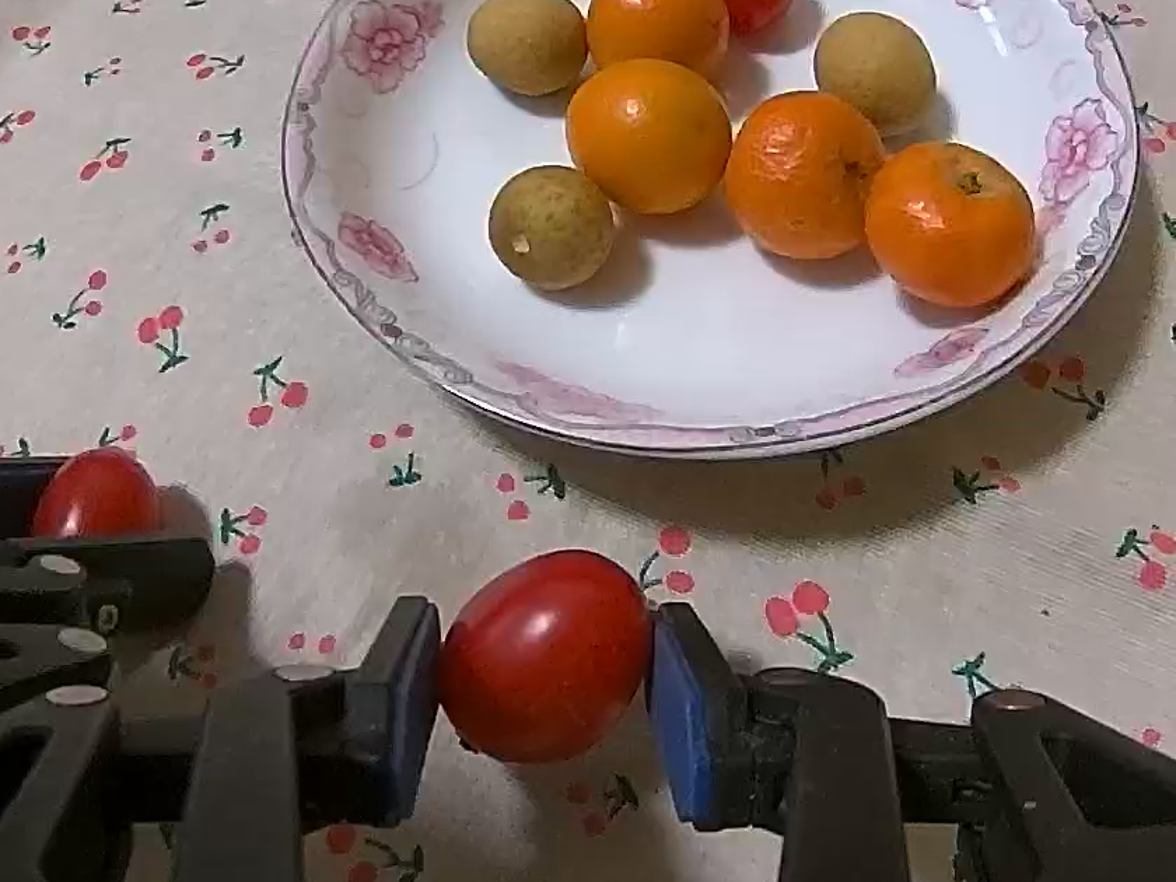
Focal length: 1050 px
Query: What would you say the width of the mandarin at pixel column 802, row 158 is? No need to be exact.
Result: 3 cm.
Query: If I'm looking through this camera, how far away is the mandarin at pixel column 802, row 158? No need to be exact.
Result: 19 cm.
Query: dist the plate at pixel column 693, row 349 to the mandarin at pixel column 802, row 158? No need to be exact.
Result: 4 cm.
